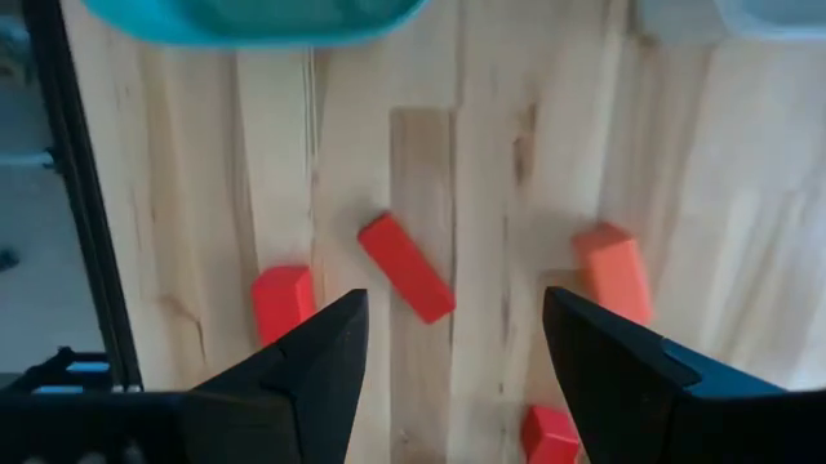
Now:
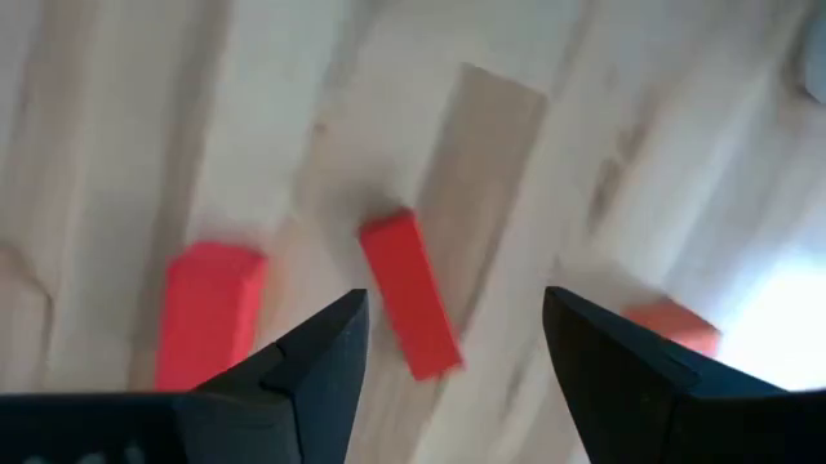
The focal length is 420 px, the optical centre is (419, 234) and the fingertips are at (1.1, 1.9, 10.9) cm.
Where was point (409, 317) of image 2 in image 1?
[409, 283]
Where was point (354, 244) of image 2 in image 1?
[357, 244]
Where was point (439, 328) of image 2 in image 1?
[431, 284]
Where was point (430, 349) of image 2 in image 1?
[433, 302]
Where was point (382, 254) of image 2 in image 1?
[377, 245]
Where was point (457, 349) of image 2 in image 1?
[452, 298]
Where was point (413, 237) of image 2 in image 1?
[395, 228]
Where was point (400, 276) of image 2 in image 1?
[393, 257]
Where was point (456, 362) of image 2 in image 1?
[453, 308]
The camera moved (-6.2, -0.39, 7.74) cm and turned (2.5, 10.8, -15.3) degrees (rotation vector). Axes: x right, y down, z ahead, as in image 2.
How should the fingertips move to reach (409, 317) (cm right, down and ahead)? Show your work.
Match in image 1: (409, 283)
Lens distortion: small
With the camera's turn undone = (409, 283) rotated by (-2.5, -10.8, 15.3) degrees = (313, 288)
Disparity in x = 313 − 409 = -96 px
Pixels from centre = 313 − 419 = -106 px
Depth = (focal length × move right − pixels from centre × move ahead) / disparity = (420 × (-6.2) − (-106) × 7.74) / (-96) = (-2604 − (-820.44)) / (-96) = -1783.56 / (-96) = 18.6 cm
Right of the camera = (x − centre x) × depth / focal length = (409 − 419) × 18.6 / 420 = -0.4 cm
Down from the camera = (y − centre y) × depth / focal length = (317 − 234) × 18.6 / 420 = 3.7 cm
Offset = (right, down, depth) − fingertips = (-0.4, 3.7, 18.6) − (1.1, 1.9, 10.9) = (-1.5, 1.8, 7.7) cm
Between the fingers? no
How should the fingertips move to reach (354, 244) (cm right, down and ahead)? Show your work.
Match in image 1: (357, 244)
Lens distortion: small
With the camera's turn undone = (357, 244) rotated by (-2.5, -10.8, 15.3) degrees = (271, 235)
Disparity in x = 271 − 354 = -83 px
Pixels from centre = 271 − 419 = -148 px
Depth = (focal length × move right − pixels from centre × move ahead) / disparity = (420 × (-6.2) − (-148) × 7.74) / (-83) = (-2604 − (-1145.52)) / (-83) = -1458.48 / (-83) = 17.6 cm
Right of the camera = (x − centre x) × depth / focal length = (354 − 419) × 17.6 / 420 = -2.7 cm
Down from the camera = (y − centre y) × depth / focal length = (244 − 234) × 17.6 / 420 = 0.4 cm
Offset = (right, down, depth) − fingertips = (-2.7, 0.4, 17.6) − (1.1, 1.9, 10.9) = (-3.8, -1.5, 6.7) cm
Between the fingers? no
